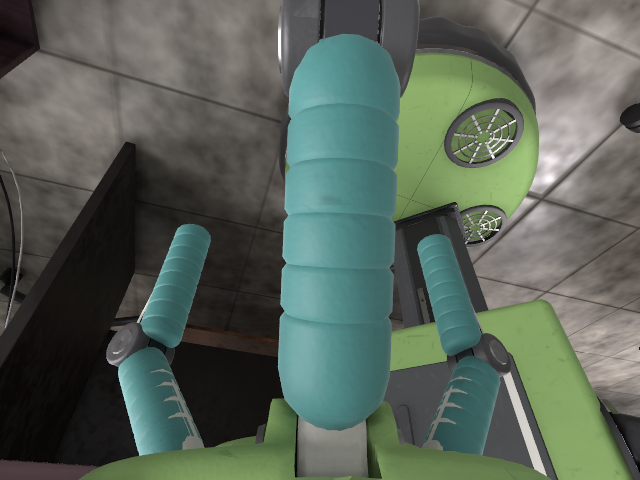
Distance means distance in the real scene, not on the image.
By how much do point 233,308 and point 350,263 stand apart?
1.609 m

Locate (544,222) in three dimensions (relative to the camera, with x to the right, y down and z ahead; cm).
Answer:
(73.0, -5.7, 116.4)

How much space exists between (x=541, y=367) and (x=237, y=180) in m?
0.872

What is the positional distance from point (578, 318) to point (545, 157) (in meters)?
1.038

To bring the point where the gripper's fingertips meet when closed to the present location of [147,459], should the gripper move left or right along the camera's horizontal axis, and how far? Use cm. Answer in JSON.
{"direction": "left", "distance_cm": 2.0}

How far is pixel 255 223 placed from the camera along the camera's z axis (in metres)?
1.172

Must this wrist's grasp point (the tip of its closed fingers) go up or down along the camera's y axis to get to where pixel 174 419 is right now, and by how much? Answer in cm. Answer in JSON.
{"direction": "down", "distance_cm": 6.5}

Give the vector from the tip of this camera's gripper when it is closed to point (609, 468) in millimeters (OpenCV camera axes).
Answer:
(244, 213, 172)

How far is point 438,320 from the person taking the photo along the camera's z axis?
127 mm

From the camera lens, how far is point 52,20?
2.397 feet

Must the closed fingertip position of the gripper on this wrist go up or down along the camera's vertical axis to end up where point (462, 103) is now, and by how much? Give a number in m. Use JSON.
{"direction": "up", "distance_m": 0.212}

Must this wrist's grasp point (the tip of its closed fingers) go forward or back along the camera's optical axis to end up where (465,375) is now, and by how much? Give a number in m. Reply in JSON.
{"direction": "back", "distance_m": 0.021}

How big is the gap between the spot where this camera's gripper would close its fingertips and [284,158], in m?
0.708

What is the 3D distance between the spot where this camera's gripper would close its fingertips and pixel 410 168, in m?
0.620

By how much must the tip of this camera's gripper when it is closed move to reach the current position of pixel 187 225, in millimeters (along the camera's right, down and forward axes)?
(-52, 15, 13)

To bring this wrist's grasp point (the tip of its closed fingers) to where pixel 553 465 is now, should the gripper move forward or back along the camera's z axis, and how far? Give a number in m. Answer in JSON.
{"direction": "forward", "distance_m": 0.189}

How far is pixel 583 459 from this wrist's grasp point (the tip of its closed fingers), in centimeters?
36.1

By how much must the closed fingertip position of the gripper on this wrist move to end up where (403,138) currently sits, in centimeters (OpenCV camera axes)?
(15.4, -16.6, 53.0)

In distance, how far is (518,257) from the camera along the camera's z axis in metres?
1.300

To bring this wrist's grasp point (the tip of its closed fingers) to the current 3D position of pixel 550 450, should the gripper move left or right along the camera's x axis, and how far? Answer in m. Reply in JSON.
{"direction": "right", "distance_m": 0.209}
